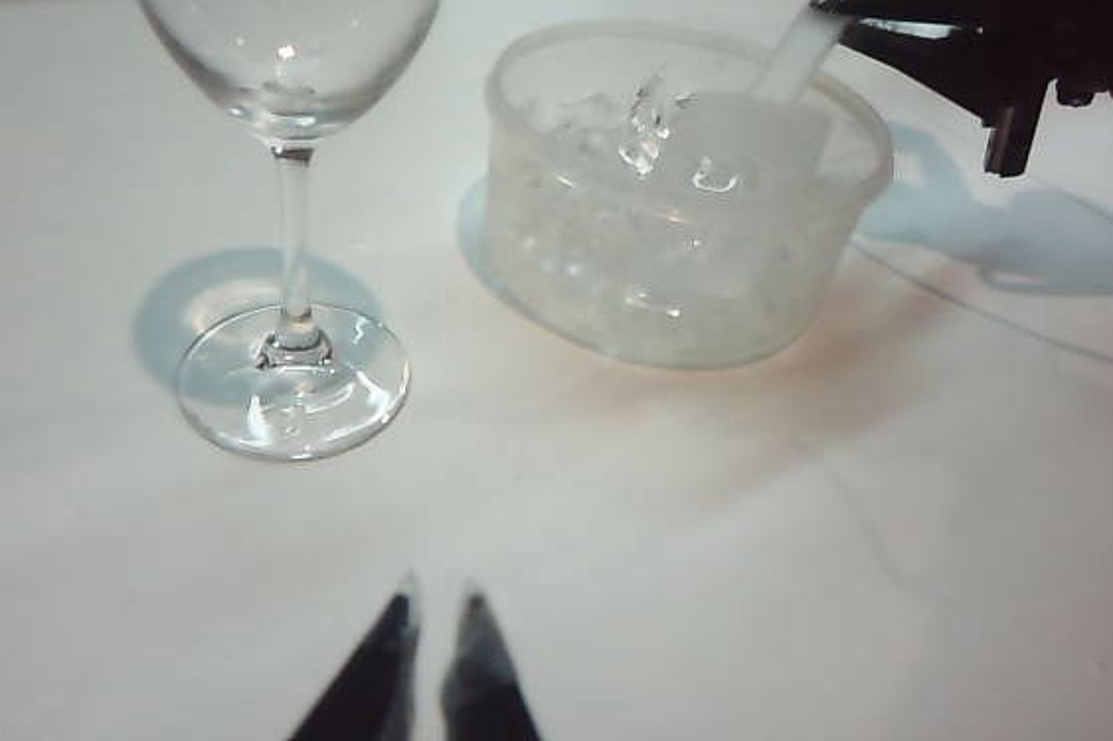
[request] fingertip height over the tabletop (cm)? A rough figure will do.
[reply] approximately 12cm
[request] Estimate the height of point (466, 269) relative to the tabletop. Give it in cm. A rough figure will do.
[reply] approximately 0cm
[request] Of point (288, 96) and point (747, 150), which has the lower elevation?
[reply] point (747, 150)
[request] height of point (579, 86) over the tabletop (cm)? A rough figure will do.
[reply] approximately 5cm
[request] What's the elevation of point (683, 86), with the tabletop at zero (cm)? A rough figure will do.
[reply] approximately 6cm
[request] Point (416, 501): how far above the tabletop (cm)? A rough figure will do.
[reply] approximately 0cm
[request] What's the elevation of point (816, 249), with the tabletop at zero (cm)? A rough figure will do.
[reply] approximately 5cm
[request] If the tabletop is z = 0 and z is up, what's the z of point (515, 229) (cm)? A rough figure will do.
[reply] approximately 3cm
